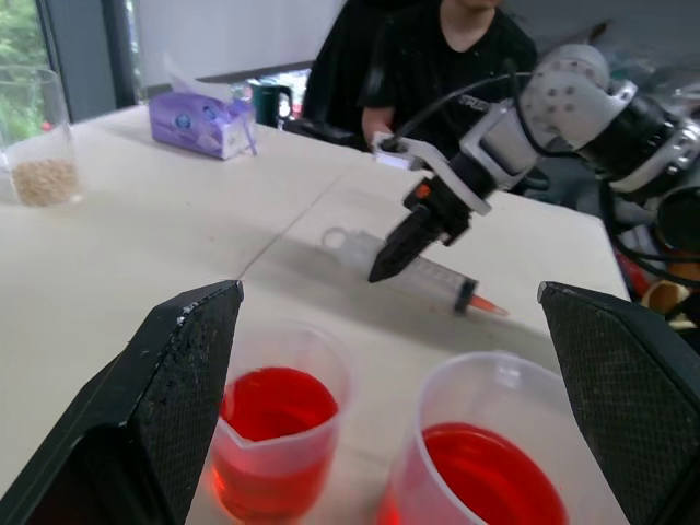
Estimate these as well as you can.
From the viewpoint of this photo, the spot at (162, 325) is 7.0 centimetres away.
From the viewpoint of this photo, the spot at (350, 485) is 25.6 centimetres away.
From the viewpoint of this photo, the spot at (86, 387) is 6.1 centimetres away.
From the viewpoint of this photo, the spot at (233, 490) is 21.6 centimetres away.
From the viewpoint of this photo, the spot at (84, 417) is 5.6 centimetres away.
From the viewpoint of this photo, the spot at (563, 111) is 31.7 centimetres away.
